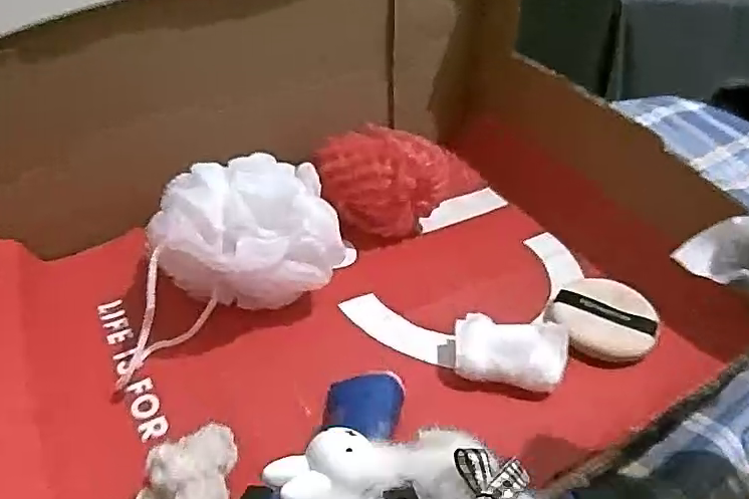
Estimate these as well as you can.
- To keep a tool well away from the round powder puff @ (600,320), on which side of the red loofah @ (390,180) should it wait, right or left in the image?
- Left.
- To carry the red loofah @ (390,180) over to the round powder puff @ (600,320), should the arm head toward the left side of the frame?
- No.
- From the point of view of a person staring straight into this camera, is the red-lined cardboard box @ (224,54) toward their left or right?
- Right.
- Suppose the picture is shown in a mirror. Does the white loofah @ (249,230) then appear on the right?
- Yes.
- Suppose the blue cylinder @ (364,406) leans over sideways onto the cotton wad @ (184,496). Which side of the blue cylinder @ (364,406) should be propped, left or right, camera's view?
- Left.
